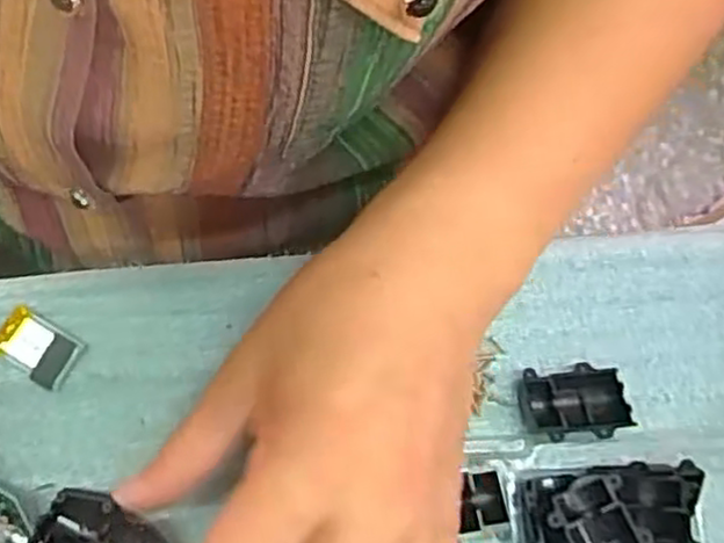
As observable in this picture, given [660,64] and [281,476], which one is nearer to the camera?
[281,476]

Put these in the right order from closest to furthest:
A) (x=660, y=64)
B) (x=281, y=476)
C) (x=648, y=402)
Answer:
(x=281, y=476) → (x=660, y=64) → (x=648, y=402)

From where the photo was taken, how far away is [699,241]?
35.7cm

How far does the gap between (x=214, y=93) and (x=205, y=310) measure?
0.118m

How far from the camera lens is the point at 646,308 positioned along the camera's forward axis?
0.348m

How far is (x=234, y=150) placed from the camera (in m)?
0.251

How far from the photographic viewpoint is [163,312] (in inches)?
12.56

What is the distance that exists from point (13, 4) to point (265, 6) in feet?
0.226

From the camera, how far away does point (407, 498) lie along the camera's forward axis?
0.227m

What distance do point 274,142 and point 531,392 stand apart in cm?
14.4

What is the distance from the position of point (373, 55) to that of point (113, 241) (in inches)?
6.39

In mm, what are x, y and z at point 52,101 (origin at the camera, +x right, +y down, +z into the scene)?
(-90, -49, 221)

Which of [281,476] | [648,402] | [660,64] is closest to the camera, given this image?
[281,476]

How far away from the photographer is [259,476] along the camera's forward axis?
8.43 inches

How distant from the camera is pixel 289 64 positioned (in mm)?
221

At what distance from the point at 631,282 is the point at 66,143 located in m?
0.233

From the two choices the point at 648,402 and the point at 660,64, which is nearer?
the point at 660,64

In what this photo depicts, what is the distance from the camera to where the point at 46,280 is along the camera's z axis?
31.4 cm

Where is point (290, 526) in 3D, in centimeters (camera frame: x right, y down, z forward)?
(-2.0, 6.6, 21.2)

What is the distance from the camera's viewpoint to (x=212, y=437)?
0.822 feet

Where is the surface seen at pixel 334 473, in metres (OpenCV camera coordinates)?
(-0.009, 0.053, 0.213)

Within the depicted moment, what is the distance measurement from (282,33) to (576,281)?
0.603ft
